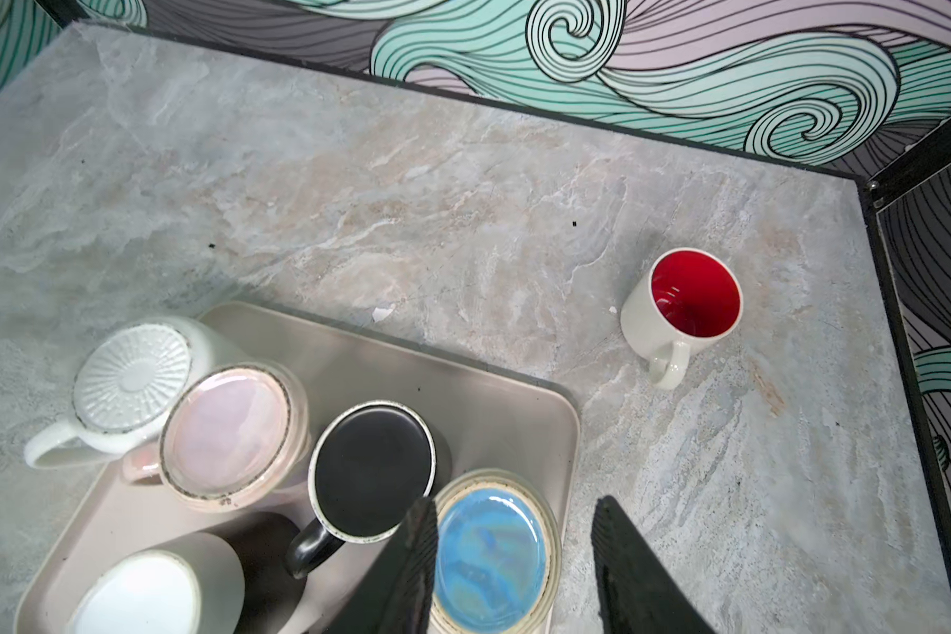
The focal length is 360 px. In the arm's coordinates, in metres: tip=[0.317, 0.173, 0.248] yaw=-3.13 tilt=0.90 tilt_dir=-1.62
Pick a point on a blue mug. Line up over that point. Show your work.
Blue mug: at (491, 555)
Spot straight below the gripper: (495, 502)
Offset right in the image ≈ -0.001 m
Offset up in the image ≈ -0.025 m
Image right, in the arm's axes = (cos(yaw), sin(yaw)) = (cos(-3.13), sin(-3.13)) = (-1.000, -0.012)
Image up, in the arm's axes = (-sin(yaw), cos(yaw)) = (0.012, -1.000)
Move = offset right * image right + offset up * image up = -0.001 * (-1.000, -0.012) + (-0.025) * (0.012, -1.000) = (0.001, 0.025) m
New position = tip + move = (0.317, 0.173) + (0.001, 0.025) = (0.318, 0.198) m
Distance to move = sqrt(0.001^2 + 0.025^2) = 0.025 m
Already lined up (within 0.02 m)? 0.025 >= 0.02, so no
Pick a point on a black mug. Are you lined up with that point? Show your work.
Black mug: at (376, 466)
Spot straight below the gripper: (495, 502)
Offset right in the image ≈ -0.078 m
Offset up in the image ≈ 0.019 m
Image right, in the arm's axes = (cos(yaw), sin(yaw)) = (cos(-3.13), sin(-3.13)) = (-1.000, -0.012)
Image up, in the arm's axes = (-sin(yaw), cos(yaw)) = (0.012, -1.000)
Move = offset right * image right + offset up * image up = -0.078 * (-1.000, -0.012) + 0.019 * (0.012, -1.000) = (0.078, -0.018) m
New position = tip + move = (0.317, 0.173) + (0.078, -0.018) = (0.395, 0.155) m
Distance to move = sqrt(0.078^2 + (-0.018)^2) = 0.080 m
Lined up (within 0.02 m)? 0.080 >= 0.02, so no
